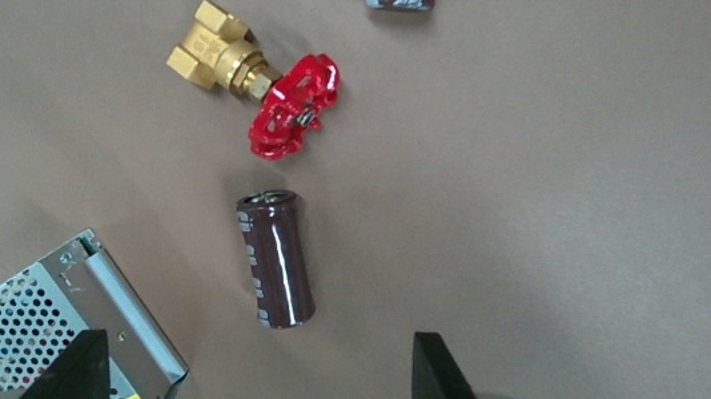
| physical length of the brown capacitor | 6.6 cm. |
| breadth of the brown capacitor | 2.6 cm. |
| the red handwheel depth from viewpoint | 20.8 cm. |
